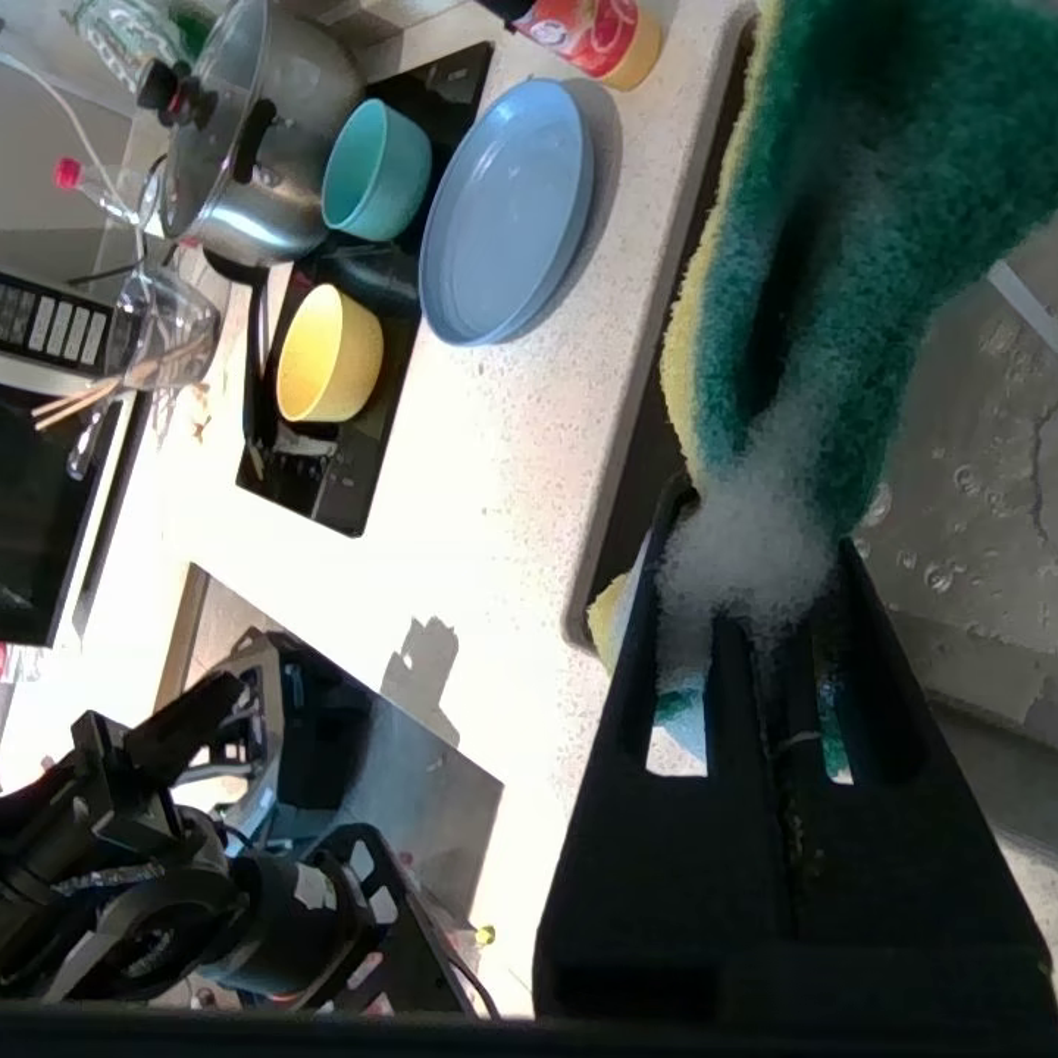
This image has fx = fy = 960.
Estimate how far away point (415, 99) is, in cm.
88.3
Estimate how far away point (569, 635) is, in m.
0.587
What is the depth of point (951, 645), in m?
0.629
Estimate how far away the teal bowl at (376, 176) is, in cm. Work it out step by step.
Actual size ≈ 10.8 cm
Opposite edges: (356, 235), (399, 113)
Apparent size = √((399 - 356)² + (235 - 113)²) = 129 px
Distance from the camera = focal length × actual size / apparent size = 960 × 10.8 / 129 = 80.4 cm
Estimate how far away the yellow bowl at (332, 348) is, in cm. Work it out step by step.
Actual size ≈ 10.8 cm
Opposite edges: (318, 420), (344, 293)
Apparent size = √((344 - 318)² + (420 - 293)²) = 130 px
Distance from the camera = focal length × actual size / apparent size = 960 × 10.8 / 130 = 79.8 cm
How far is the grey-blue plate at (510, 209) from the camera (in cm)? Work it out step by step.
Actual size ≈ 19.9 cm
Opposite edges: (465, 344), (553, 82)
Apparent size = √((553 - 465)² + (344 - 82)²) = 276 px
Distance from the camera = focal length × actual size / apparent size = 960 × 19.9 / 276 = 69.2 cm
